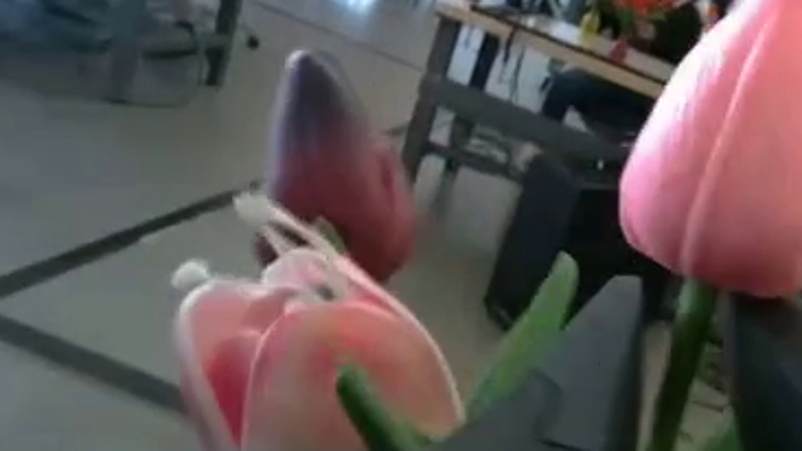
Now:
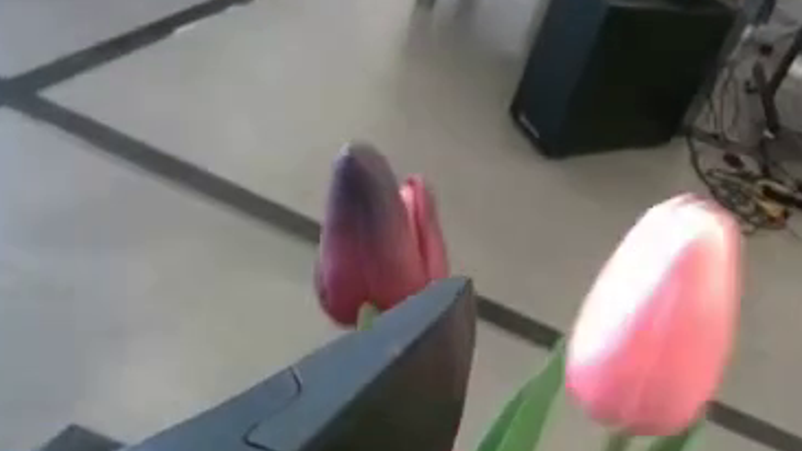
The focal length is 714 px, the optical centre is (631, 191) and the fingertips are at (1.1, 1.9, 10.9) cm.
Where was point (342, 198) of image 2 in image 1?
[296, 105]
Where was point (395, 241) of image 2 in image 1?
[356, 157]
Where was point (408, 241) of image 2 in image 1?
[372, 171]
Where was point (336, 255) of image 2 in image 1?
[285, 155]
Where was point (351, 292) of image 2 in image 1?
[303, 203]
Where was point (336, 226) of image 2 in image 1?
[287, 134]
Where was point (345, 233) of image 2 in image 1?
[296, 138]
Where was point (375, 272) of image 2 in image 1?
[331, 185]
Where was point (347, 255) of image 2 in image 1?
[297, 161]
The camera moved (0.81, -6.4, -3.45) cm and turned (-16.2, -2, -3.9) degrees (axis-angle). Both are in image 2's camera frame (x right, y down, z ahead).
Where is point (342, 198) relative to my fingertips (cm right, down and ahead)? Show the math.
Match in image 1: (296, 105)
Lens distortion: small
Corrected for the turn = (296, 105) rotated by (16.2, 2, 3.9) degrees = (314, -134)
Disparity in y = -134 - 198 = -332 px
Pixels from centre = -134 - 191 = -325 px
Depth = (focal length * move down - pixels from centre * move ahead) / disparity = (714 * (-6.4) - (-325) * (-3.45)) / (-332) = (-4569.6 - 1121.25) / (-332) = -5690.85 / (-332) = 17.1 cm
Right of the camera = (x - centre x) * depth / focal length = (342 - 631) * 17.1 / 714 = -6.9 cm
Down from the camera = (y - centre y) * depth / focal length = (198 - 191) * 17.1 / 714 = 0.2 cm
Offset = (right, down, depth) - fingertips = (-6.9, 0.2, 17.1) - (1.1, 1.9, 10.9) = (-8.0, -1.7, 6.2) cm
Between the fingers? no
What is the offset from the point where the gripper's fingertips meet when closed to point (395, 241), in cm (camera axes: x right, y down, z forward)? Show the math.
Match in image 1: (356, 157)
Lens distortion: small
Corrected for the turn = (356, 157) rotated by (16.2, 2, 3.9) degrees = (379, -71)
Disparity in y = -71 - 241 = -312 px
Pixels from centre = -71 - 191 = -262 px
Depth = (focal length * move down - pixels from centre * move ahead) / disparity = (714 * (-6.4) - (-262) * (-3.45)) / (-312) = (-4569.6 - 903.9) / (-312) = -5473.5 / (-312) = 17.5 cm
Right of the camera = (x - centre x) * depth / focal length = (395 - 631) * 17.5 / 714 = -5.8 cm
Down from the camera = (y - centre y) * depth / focal length = (241 - 191) * 17.5 / 714 = 1.2 cm
Offset = (right, down, depth) - fingertips = (-5.8, 1.2, 17.5) - (1.1, 1.9, 10.9) = (-6.9, -0.7, 6.6) cm
Between the fingers? no
